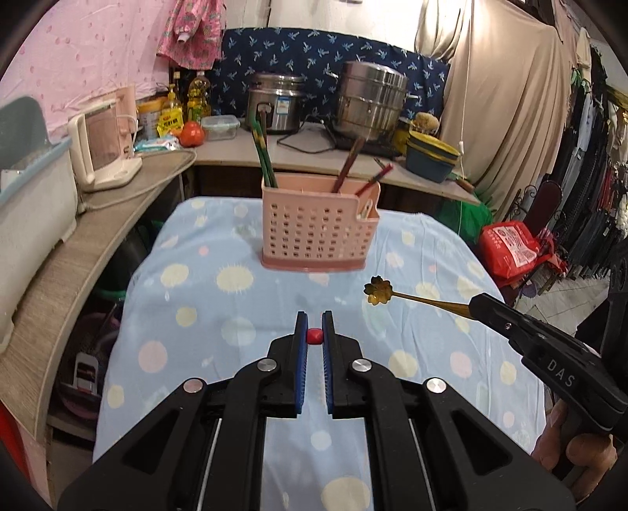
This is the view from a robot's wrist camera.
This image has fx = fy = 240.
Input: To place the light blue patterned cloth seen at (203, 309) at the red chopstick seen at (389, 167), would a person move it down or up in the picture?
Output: up
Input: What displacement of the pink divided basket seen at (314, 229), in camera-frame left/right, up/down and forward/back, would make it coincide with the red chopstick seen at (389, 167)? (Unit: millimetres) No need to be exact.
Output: right 97 / up 76 / back 71
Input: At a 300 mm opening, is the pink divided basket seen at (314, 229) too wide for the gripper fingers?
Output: no
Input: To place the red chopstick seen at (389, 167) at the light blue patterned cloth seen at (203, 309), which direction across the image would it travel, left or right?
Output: left
